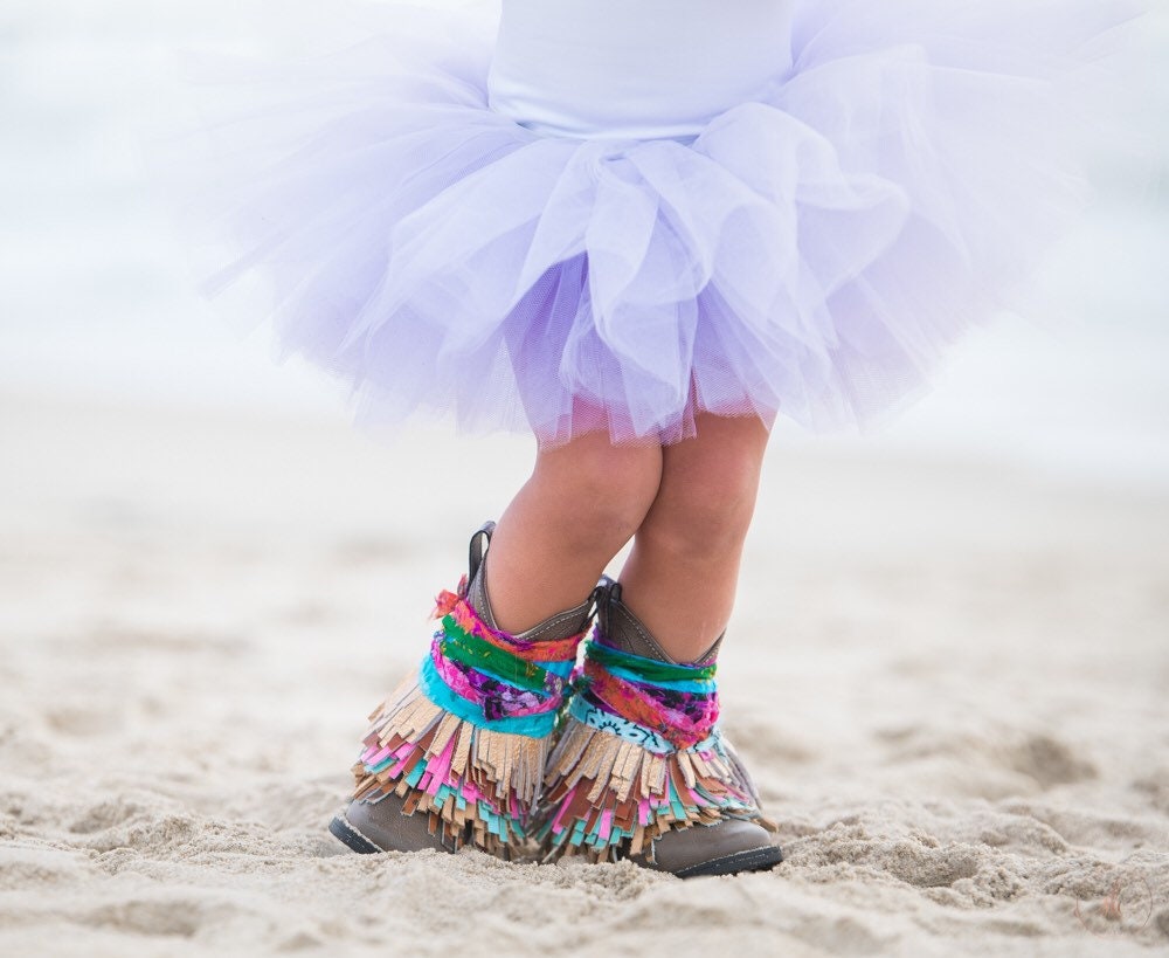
Where along the depth axis is the gold metallic fringe near column 630, row 786, counting from the camera?
Answer: 111.7 cm
Let me know the depth of the green ribbon near column 648, row 666.
Answer: 112.6 cm
In this image, is the brown leather boot near column 465, row 731 over 300 cm away from the camera? Yes or no?
Answer: no
depth from camera for the surface at column 573, row 248
Answer: 103.2 cm
From where this photo was taken, how far away is the surface at column 1055, row 256?
Answer: 108.8 cm
If I'm looking through this camera, how far away is the surface at column 214, row 259?
Answer: 112.5 cm
How far does the surface at column 258, row 95 lie from the point of view of this shot?
Answer: 116.2 cm
